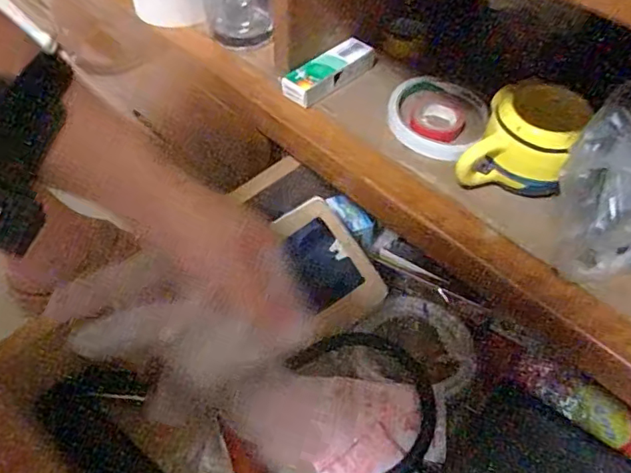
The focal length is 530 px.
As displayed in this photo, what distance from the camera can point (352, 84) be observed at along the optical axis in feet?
1.595

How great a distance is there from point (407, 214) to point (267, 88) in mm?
185

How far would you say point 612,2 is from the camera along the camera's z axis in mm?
214

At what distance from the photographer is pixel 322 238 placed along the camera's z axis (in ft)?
1.544

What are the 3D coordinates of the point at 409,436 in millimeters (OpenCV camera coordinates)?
(75, 160, 425)

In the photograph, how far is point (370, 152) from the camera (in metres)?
0.435

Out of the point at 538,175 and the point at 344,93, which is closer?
the point at 538,175

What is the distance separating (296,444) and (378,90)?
0.320 meters

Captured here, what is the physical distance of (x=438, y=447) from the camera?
420mm

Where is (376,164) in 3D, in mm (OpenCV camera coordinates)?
(49, -58, 429)

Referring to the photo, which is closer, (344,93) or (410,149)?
(410,149)

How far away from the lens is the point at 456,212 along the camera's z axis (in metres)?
0.398

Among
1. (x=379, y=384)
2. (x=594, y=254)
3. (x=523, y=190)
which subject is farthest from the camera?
(x=379, y=384)

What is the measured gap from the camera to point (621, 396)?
1.475ft

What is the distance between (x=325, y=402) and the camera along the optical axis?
1.484ft

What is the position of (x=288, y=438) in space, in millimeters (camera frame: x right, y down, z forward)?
(-22, 170, 448)

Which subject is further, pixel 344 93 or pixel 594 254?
pixel 344 93

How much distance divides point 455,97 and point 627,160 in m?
0.215

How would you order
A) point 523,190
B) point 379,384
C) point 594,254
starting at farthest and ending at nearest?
1. point 379,384
2. point 523,190
3. point 594,254

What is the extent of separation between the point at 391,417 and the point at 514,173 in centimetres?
21.5

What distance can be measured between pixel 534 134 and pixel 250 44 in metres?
0.291

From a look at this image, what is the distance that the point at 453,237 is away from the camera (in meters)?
0.389

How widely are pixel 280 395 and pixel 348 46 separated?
1.060 ft
